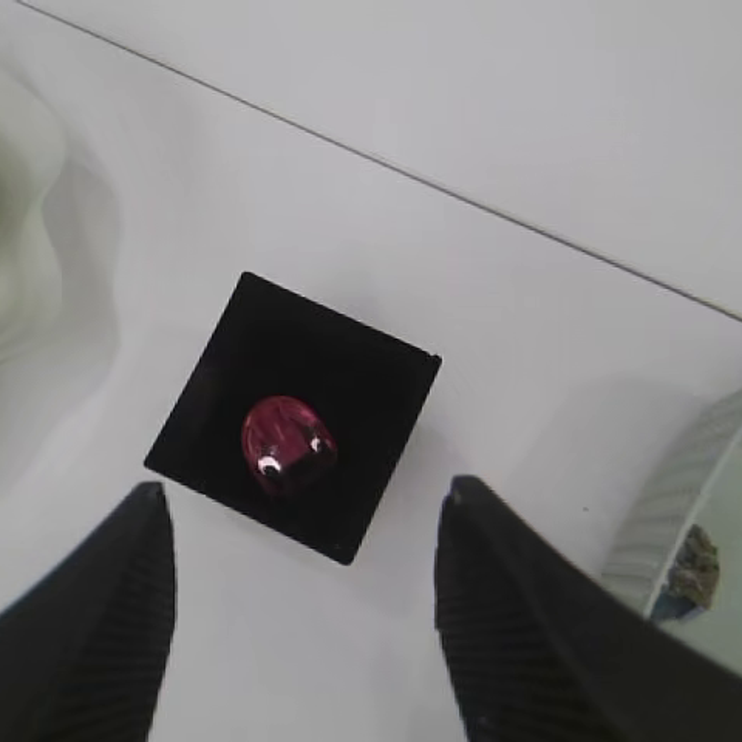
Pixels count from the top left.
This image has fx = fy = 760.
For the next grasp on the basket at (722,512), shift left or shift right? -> Should be right.
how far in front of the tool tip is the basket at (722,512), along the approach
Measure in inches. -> 6.6 inches in the pointing direction.
